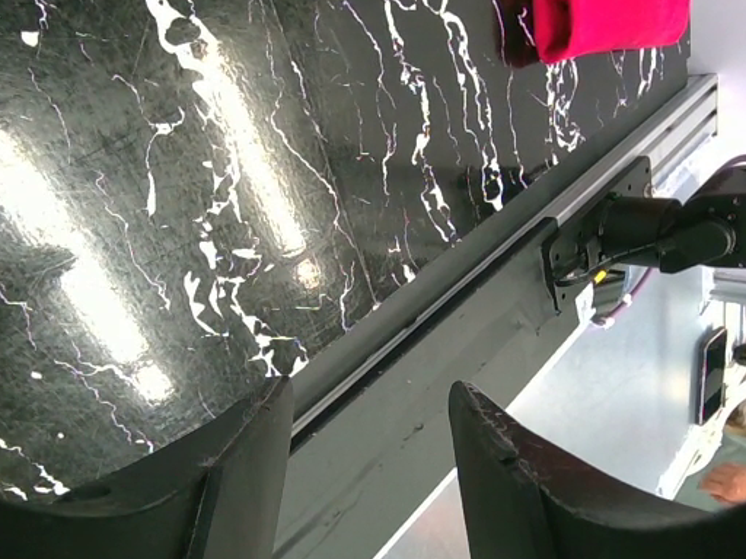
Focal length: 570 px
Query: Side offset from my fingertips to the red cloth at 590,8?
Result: Right 6.1 inches.
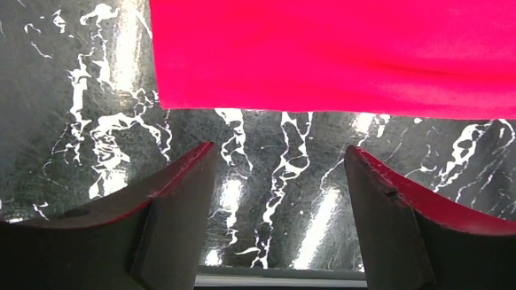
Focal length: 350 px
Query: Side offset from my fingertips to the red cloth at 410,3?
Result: Right 3.4 inches.
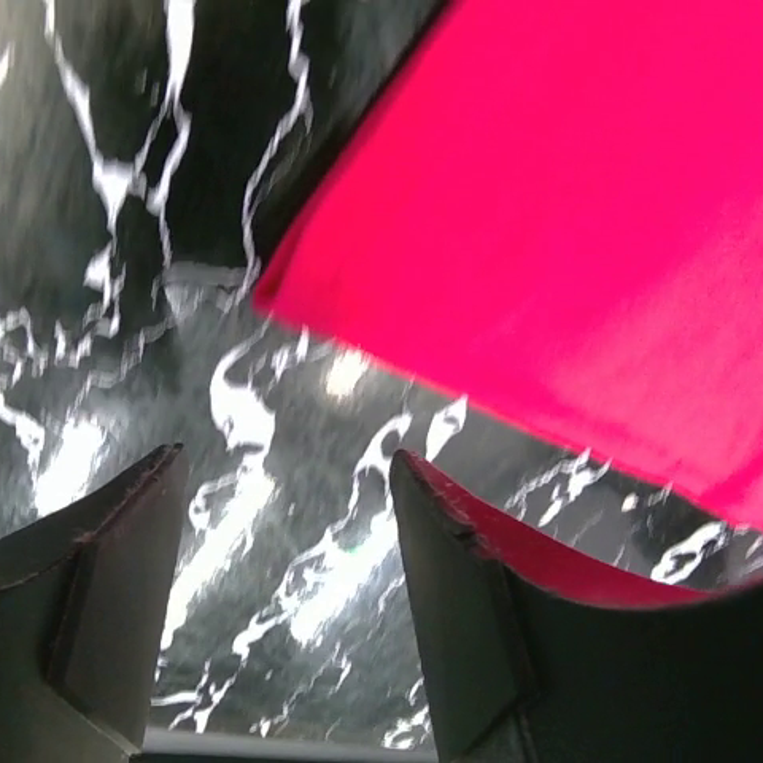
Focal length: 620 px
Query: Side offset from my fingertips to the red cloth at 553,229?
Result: Right 2.6 inches.
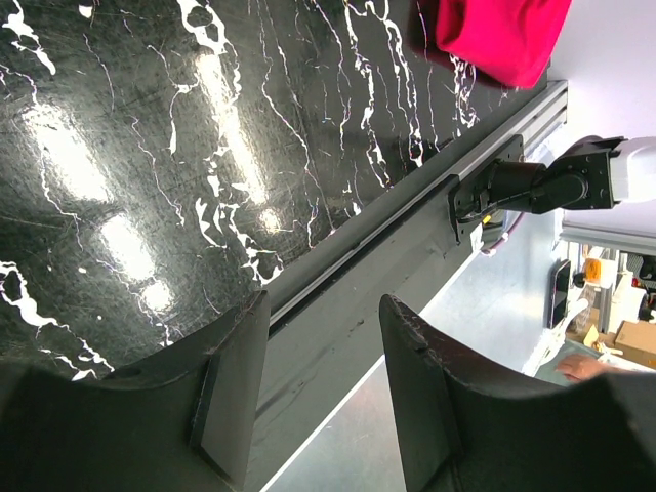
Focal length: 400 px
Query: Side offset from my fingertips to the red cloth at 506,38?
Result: Right 7.6 inches.
